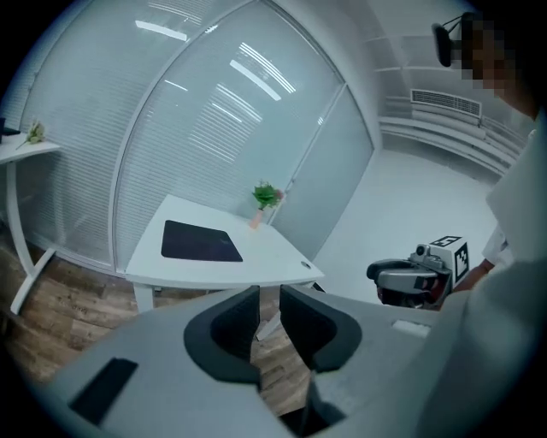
[request] I'm trying to tell which is farther from the camera, point <297, 307> or point <344, 132>.
[reply] Point <344, 132>
[request] Could you estimate how far point <213, 121> is from the camera? A rough figure will do. Write numbers in words.
[reply] Sixty-one centimetres
[request] Which object, point <302, 198> or point <227, 272>, has more distance to the camera?
[reply] Point <302, 198>
